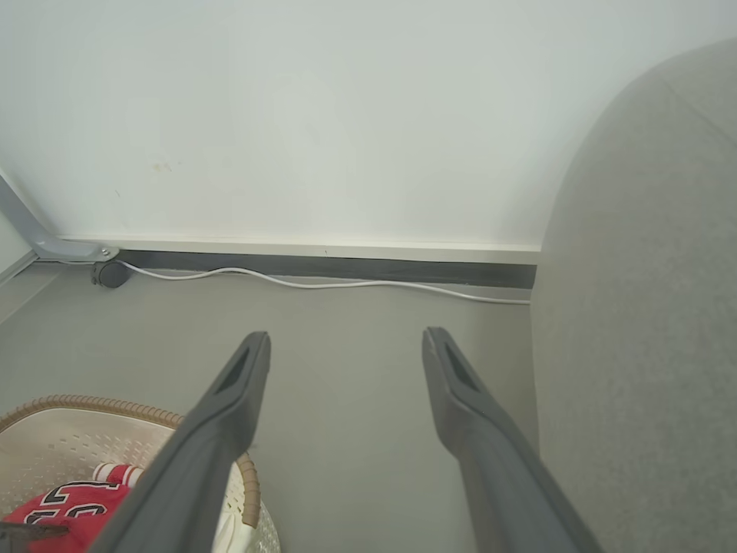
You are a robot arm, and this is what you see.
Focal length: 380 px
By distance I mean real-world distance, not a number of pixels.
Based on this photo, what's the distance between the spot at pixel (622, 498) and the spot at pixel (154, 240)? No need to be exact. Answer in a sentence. It comes to 81cm.
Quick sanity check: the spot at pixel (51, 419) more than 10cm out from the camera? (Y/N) Y
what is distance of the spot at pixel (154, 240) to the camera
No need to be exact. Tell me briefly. 73cm or so.
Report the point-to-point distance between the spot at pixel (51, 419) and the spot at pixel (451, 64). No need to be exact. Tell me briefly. Approximately 56cm.
